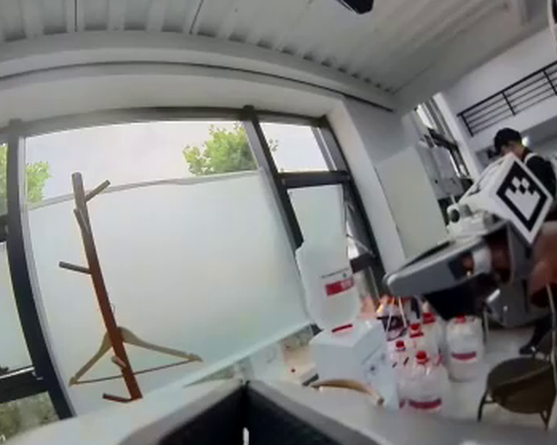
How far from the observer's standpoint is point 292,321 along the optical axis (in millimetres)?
1652

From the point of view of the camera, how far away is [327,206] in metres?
2.230

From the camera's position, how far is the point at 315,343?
1143mm

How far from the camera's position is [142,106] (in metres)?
1.469

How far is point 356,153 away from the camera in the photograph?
2.297 metres

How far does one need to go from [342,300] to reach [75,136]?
6.136ft

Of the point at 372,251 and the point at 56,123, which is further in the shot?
the point at 372,251

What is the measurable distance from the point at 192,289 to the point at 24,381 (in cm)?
105.7

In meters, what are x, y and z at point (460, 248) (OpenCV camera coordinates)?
(0.180, 0.019, 0.216)

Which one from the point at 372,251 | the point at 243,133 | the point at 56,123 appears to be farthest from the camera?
the point at 372,251

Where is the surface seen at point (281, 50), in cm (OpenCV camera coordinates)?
(6.7, -144.1, 186.3)

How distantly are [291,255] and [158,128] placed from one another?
1348mm

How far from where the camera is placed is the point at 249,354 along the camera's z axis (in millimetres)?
1407

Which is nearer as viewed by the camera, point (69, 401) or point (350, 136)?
point (69, 401)

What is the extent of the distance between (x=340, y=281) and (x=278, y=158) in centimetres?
130.9

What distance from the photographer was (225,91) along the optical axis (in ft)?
5.544

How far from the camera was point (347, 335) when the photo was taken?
3.545ft

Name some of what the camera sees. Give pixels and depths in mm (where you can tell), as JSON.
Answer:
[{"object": "wooden hanger", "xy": [131, 354]}, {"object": "wooden coat stand", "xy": [102, 283], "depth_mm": 541}]
